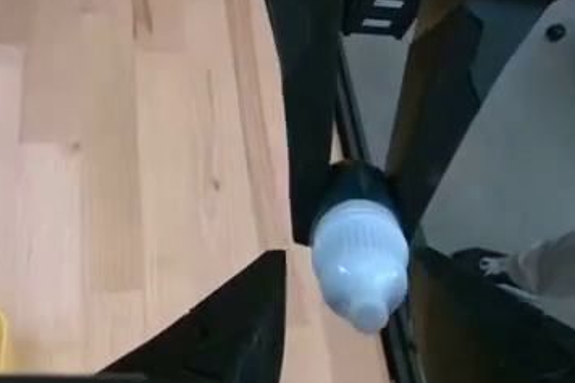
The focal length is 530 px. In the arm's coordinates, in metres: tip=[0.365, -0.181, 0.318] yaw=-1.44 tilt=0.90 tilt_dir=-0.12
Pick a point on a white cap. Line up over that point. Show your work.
White cap: at (357, 251)
Where the gripper would land: (351, 276)
Error right in the picture ≈ -0.006 m
Error up in the picture ≈ -0.002 m
Picture right, in the arm's axes = (cos(yaw), sin(yaw)) = (cos(-1.44), sin(-1.44)) = (0.130, -0.991)
Picture up, in the arm's axes = (-sin(yaw), cos(yaw)) = (0.991, 0.130)
Move = error right · picture right + error up · picture up = -0.006 · (0.130, -0.991) + (-0.002) · (0.991, 0.130) = (-0.003, 0.006) m
Target = tip + move = (0.365, -0.181) + (-0.003, 0.006) = (0.362, -0.175) m
Length of the move = √((-0.003)² + 0.006²) = 0.007 m
Lined up before moving (within 0.02 m)? 0.007 < 0.02, so yes
